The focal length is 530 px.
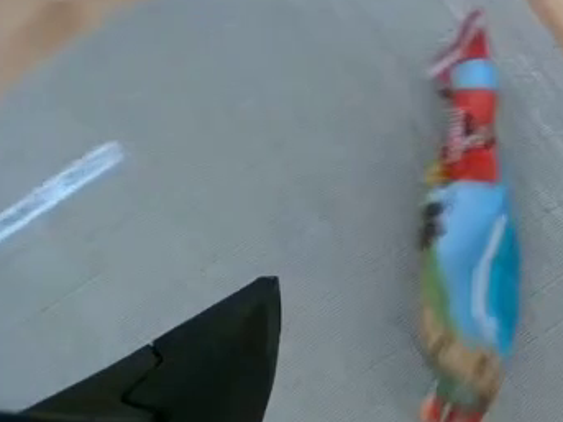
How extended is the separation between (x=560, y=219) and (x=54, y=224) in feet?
0.645

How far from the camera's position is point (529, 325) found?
7.25 inches

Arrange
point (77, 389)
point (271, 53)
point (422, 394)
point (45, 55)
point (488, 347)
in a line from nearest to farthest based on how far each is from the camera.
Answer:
point (77, 389)
point (488, 347)
point (422, 394)
point (271, 53)
point (45, 55)

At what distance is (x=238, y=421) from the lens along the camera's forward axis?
86mm

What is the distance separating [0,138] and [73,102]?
0.033 metres

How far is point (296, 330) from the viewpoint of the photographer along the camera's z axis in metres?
0.203

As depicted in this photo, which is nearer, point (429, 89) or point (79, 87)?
point (429, 89)

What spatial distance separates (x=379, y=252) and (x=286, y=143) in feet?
0.183

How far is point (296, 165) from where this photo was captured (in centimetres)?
20.8

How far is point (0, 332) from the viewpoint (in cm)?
22.8

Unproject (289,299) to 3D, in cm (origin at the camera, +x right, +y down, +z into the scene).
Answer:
(0.4, 3.3, 20.4)

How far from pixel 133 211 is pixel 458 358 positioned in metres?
0.135

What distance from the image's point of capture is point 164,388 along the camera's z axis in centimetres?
6.7

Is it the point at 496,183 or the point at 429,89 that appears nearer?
the point at 496,183

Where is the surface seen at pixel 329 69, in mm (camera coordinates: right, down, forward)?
(19, -56, 209)

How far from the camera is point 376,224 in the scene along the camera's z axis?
20.0 cm

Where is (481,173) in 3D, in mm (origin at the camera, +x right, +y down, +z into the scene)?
(66, -12, 166)

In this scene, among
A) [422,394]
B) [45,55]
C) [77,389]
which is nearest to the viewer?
[77,389]

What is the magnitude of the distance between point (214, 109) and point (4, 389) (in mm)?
135

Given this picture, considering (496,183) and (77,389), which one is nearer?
(77,389)

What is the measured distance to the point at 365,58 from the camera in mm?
206

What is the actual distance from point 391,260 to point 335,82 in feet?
0.238

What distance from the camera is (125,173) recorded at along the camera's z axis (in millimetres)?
223
